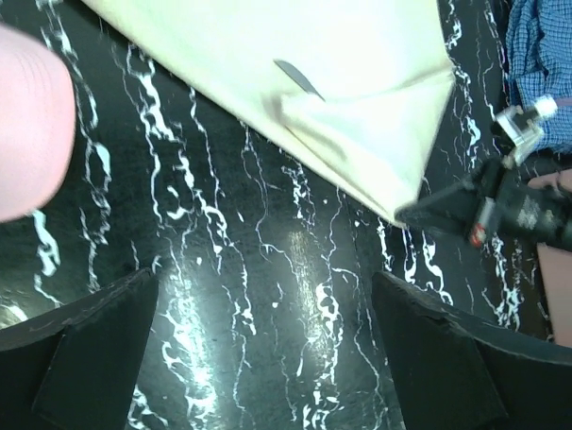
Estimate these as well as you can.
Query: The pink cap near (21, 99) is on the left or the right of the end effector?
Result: left
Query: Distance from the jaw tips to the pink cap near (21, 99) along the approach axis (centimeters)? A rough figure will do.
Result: 15 cm
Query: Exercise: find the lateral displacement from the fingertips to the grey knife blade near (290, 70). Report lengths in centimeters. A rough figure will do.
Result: right by 2 cm
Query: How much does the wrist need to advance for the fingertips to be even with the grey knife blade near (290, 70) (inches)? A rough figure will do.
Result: 12 in
